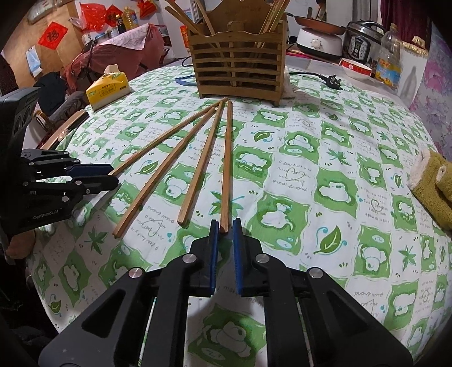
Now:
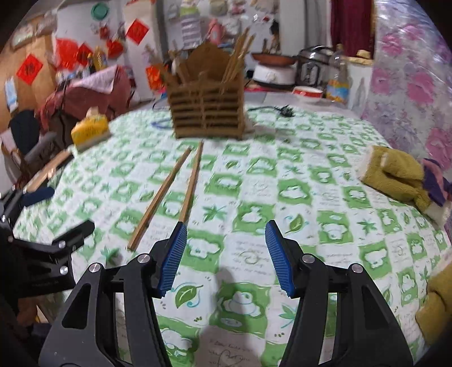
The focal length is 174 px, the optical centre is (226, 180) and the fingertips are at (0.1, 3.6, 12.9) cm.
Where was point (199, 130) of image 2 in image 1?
[228, 89]
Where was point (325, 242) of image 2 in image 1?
[359, 272]
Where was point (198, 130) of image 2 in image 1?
[226, 89]
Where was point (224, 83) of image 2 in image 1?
[261, 35]
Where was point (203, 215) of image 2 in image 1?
[211, 205]
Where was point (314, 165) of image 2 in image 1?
[364, 156]
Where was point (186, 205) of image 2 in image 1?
[193, 186]
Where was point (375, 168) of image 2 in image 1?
[429, 181]
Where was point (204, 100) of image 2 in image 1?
[235, 53]
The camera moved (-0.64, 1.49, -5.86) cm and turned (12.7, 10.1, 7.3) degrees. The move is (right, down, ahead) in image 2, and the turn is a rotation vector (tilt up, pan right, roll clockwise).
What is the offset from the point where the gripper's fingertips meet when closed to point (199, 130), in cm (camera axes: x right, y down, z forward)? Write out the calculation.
In image 1: (228, 89)
Lens distortion: too large to triangulate
Estimated depth ≈ 33.6 cm
Right of the camera ≈ -5.3 cm
Down from the camera ≈ -10.0 cm
From the fingertips = (right, down, depth) − fingertips = (-5.3, -10.0, 33.6) − (0.1, 3.6, 12.9) = (-5.4, -13.6, 20.7) cm
Would the fingertips close on that exact spot? no
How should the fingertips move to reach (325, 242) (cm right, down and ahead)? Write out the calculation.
In image 1: (359, 272)
Lens distortion: too large to triangulate
Estimated depth ≈ 14.7 cm
Right of the camera ≈ 9.9 cm
Down from the camera ≈ 6.2 cm
From the fingertips = (right, down, depth) − fingertips = (9.9, 6.2, 14.7) − (0.1, 3.6, 12.9) = (9.8, 2.6, 1.8) cm
Would the fingertips close on that exact spot? no
